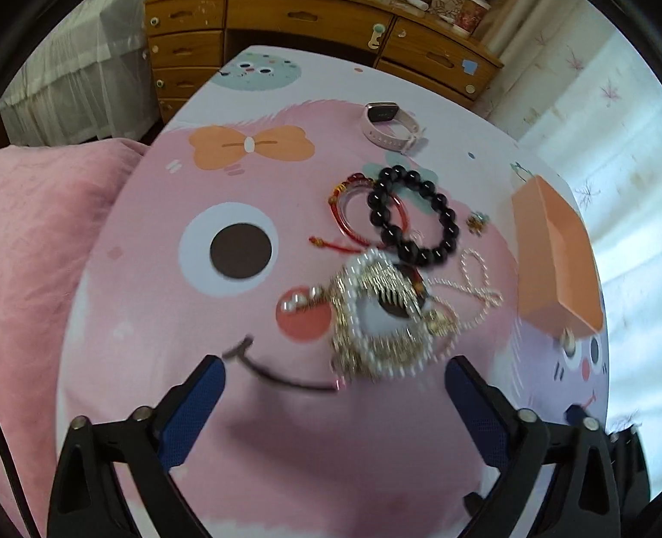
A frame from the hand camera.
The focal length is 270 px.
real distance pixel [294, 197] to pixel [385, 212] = 67 millimetres
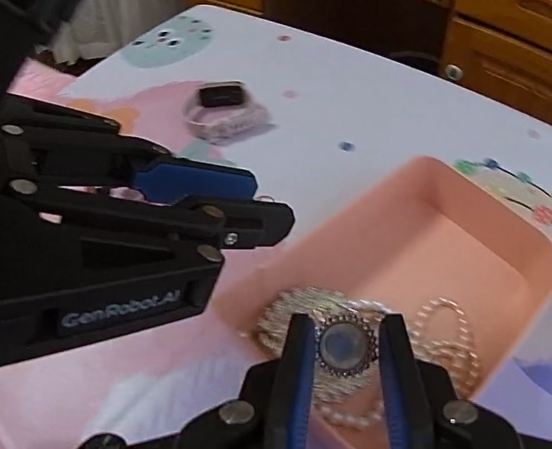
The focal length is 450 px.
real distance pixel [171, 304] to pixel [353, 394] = 157 millimetres
